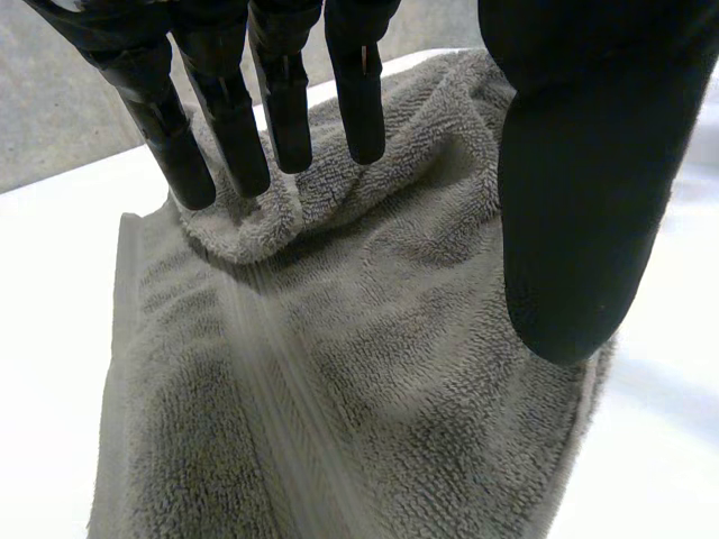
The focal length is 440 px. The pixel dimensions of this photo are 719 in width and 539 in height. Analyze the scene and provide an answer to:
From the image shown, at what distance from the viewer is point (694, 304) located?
10.11 inches

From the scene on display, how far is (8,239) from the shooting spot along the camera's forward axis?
0.456 meters

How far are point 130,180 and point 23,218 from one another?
12.7 centimetres

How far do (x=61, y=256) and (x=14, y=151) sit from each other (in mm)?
327

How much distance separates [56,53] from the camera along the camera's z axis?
23.57 inches

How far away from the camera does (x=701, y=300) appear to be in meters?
0.259

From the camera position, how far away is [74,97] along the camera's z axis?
0.628 metres

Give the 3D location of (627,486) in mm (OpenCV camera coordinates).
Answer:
(111, 89, 181)

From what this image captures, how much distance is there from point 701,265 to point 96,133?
29.65 inches

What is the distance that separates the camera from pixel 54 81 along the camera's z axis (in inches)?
23.91

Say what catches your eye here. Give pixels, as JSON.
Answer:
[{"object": "towel", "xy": [338, 372]}]

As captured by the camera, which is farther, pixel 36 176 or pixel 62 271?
pixel 36 176

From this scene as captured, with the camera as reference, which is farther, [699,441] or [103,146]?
[103,146]

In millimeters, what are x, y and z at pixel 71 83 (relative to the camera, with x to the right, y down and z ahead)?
(-411, -270, 621)

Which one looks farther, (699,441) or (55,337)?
(55,337)

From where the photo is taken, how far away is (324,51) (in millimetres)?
840

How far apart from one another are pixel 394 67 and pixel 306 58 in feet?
0.587

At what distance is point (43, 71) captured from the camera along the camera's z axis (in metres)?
0.597
